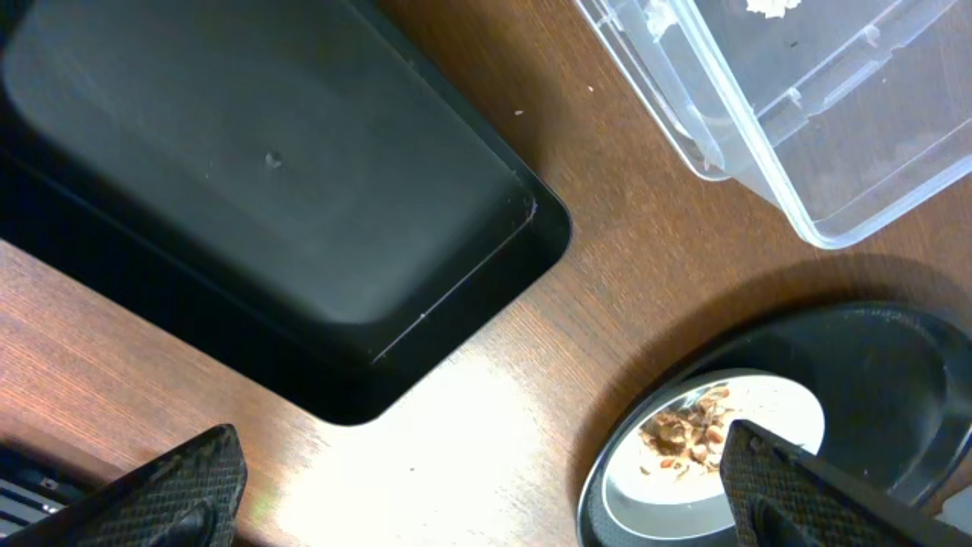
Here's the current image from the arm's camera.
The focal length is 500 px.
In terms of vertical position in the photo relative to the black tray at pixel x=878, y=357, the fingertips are further down.
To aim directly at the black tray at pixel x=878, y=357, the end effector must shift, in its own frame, down.
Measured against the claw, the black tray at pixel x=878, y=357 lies right.
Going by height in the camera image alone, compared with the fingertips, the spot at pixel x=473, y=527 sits lower.
